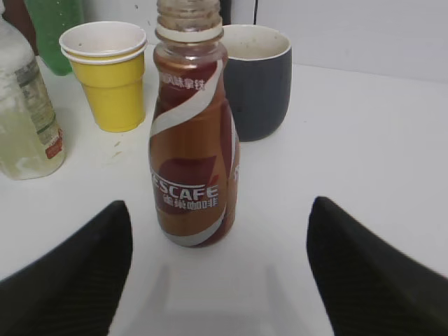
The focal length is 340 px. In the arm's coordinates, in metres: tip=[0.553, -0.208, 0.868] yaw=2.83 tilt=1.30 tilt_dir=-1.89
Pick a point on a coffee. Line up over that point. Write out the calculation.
Coffee: pixel (192, 133)
Where the gripper would land: below the picture
Offset right in the picture: about -0.014 m
Offset up in the picture: about 0.063 m
Picture right, in the arm's axes = (cos(yaw), sin(yaw)) = (cos(2.83), sin(2.83)) = (-0.952, 0.307)
Picture up, in the arm's axes = (-sin(yaw), cos(yaw)) = (-0.307, -0.952)
Move = offset right * picture right + offset up * picture up = -0.014 * (-0.952, 0.307) + 0.063 * (-0.307, -0.952) = (-0.006, -0.064) m
Goal = tip + move = (0.553, -0.208) + (-0.006, -0.064) = (0.547, -0.272) m
Length of the move = sqrt((-0.006)^2 + (-0.064)^2) = 0.064 m
Lined up before the move (within 0.02 m)? 0.064 >= 0.02, so no
